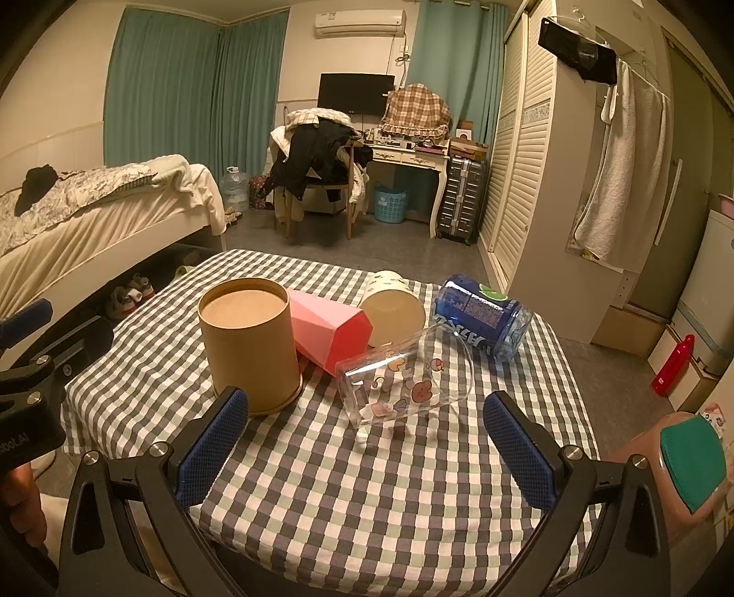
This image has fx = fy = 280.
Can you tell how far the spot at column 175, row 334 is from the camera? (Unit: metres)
0.27
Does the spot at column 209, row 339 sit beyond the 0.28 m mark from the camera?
No.
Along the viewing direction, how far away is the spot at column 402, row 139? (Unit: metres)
2.09
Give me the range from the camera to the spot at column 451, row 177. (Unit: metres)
2.02
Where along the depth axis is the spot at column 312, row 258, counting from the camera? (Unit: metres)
1.72
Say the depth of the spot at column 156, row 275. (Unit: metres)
1.32
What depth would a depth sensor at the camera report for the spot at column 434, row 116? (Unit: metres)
2.02
